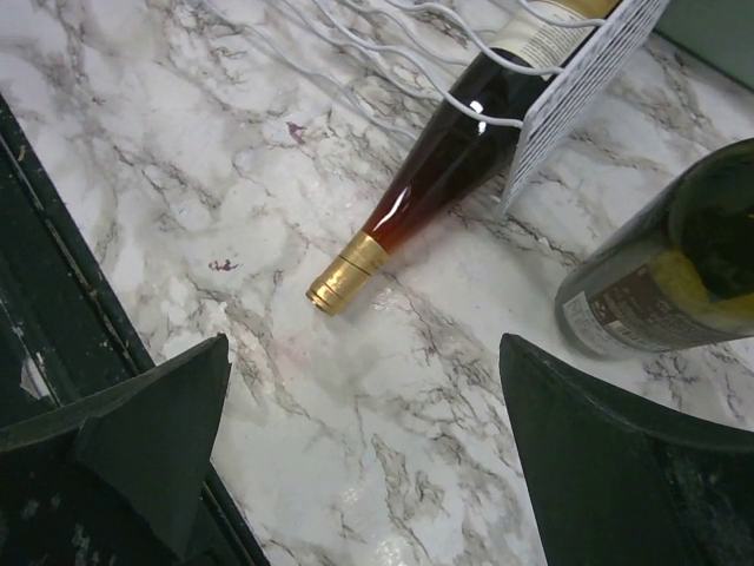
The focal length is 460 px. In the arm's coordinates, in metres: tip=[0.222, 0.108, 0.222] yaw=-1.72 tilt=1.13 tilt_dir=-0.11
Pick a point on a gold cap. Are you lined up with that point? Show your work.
Gold cap: at (359, 260)
Going straight down, the gripper lands at: (399, 381)
Error right in the image ≈ -0.024 m
Error up in the image ≈ 0.082 m
Image right, in the arm's axes = (cos(yaw), sin(yaw)) = (cos(-1.72), sin(-1.72)) = (-0.149, -0.989)
Image up, in the arm's axes = (-sin(yaw), cos(yaw)) = (0.989, -0.149)
Move = error right × image right + error up × image up = -0.024 × (-0.149, -0.989) + 0.082 × (0.989, -0.149) = (0.085, 0.012) m
Goal = tip + move = (0.222, 0.108) + (0.085, 0.012) = (0.307, 0.120) m
Length of the move = √(0.085² + 0.012²) = 0.086 m
Lined up (within 0.02 m)? 0.086 ≥ 0.02, so no
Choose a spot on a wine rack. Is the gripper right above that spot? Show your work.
Wine rack: at (323, 20)
Going straight down, the gripper lands at: (399, 381)
Error right in the image ≈ -0.064 m
Error up in the image ≈ 0.333 m
Image right, in the arm's axes = (cos(yaw), sin(yaw)) = (cos(-1.72), sin(-1.72)) = (-0.149, -0.989)
Image up, in the arm's axes = (-sin(yaw), cos(yaw)) = (0.989, -0.149)
Move = error right × image right + error up × image up = -0.064 × (-0.149, -0.989) + 0.333 × (0.989, -0.149) = (0.339, 0.014) m
Goal = tip + move = (0.222, 0.108) + (0.339, 0.014) = (0.561, 0.122) m
Length of the move = √(0.339² + 0.014²) = 0.339 m
Lined up (within 0.02 m)? 0.339 ≥ 0.02, so no
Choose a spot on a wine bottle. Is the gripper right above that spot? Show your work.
Wine bottle: at (668, 285)
Going straight down, the gripper lands at: (399, 381)
Error right in the image ≈ 0.121 m
Error up in the image ≈ 0.027 m
Image right, in the arm's axes = (cos(yaw), sin(yaw)) = (cos(-1.72), sin(-1.72)) = (-0.149, -0.989)
Image up, in the arm's axes = (-sin(yaw), cos(yaw)) = (0.989, -0.149)
Move = error right × image right + error up × image up = 0.121 × (-0.149, -0.989) + 0.027 × (0.989, -0.149) = (0.009, -0.124) m
Goal = tip + move = (0.222, 0.108) + (0.009, -0.124) = (0.231, -0.016) m
Length of the move = √(0.009² + (-0.124)²) = 0.124 m
Lined up (within 0.02 m)? 0.124 ≥ 0.02, so no
